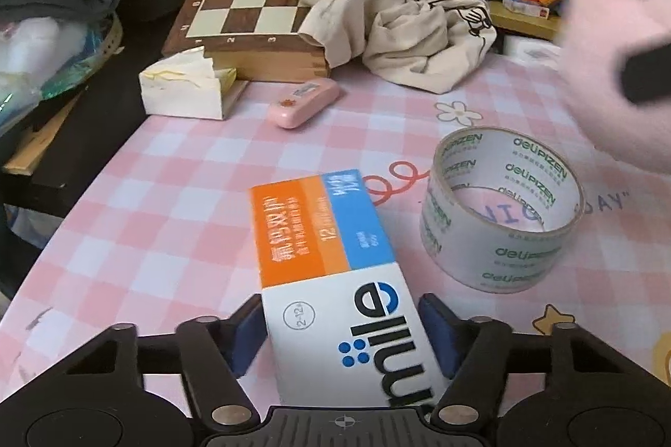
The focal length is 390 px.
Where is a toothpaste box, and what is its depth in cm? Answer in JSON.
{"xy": [346, 333], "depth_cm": 12.0}
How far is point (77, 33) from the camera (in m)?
0.250
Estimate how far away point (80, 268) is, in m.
0.182
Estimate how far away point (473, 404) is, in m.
0.062
